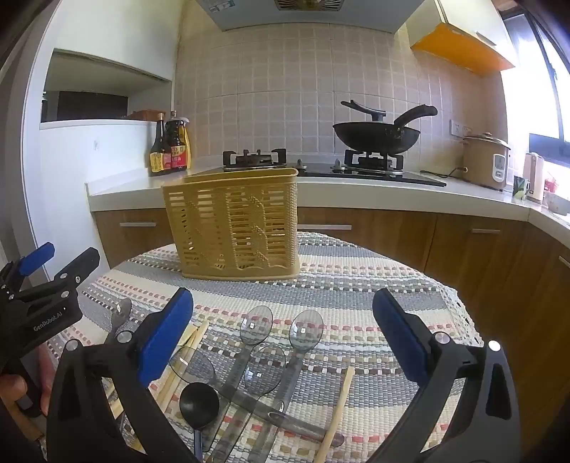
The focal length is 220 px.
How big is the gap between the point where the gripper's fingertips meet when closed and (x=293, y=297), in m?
0.148

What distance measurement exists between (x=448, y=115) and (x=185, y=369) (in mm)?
1360

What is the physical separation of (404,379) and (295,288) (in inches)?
7.16

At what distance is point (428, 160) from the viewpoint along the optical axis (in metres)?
0.895

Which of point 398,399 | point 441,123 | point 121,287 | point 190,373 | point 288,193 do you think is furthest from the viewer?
point 441,123

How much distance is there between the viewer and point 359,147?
651 mm

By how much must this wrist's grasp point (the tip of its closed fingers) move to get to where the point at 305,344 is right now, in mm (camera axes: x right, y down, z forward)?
(20, 76, 70)

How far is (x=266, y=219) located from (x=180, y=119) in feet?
2.881

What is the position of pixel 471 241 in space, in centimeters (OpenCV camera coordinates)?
(51.7, 2.6, 44.2)

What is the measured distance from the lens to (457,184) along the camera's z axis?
58.4 centimetres

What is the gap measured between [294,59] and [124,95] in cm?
96.8

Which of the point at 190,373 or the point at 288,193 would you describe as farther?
the point at 288,193

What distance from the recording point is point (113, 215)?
503mm

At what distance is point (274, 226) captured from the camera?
276 mm

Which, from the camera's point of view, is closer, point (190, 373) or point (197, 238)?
point (190, 373)

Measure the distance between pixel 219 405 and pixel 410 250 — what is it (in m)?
0.509

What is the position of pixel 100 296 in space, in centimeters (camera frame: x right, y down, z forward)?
(-30.0, 10.5, 25.3)

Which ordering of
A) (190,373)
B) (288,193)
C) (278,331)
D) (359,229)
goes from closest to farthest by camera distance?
(190,373)
(278,331)
(288,193)
(359,229)

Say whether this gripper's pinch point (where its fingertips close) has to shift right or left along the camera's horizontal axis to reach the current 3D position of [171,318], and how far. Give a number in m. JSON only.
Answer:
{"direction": "left", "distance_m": 0.050}

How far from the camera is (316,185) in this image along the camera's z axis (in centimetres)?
42.1

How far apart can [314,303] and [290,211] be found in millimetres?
117

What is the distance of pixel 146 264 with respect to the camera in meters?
0.351

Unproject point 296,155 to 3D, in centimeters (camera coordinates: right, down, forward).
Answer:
(5.9, -35.1, 96.4)

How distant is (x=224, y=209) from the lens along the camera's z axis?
26.5cm

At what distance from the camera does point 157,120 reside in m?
0.722

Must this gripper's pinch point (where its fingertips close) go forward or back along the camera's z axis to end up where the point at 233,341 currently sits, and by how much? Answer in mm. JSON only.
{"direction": "forward", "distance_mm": 75}

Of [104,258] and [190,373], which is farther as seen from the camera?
[104,258]
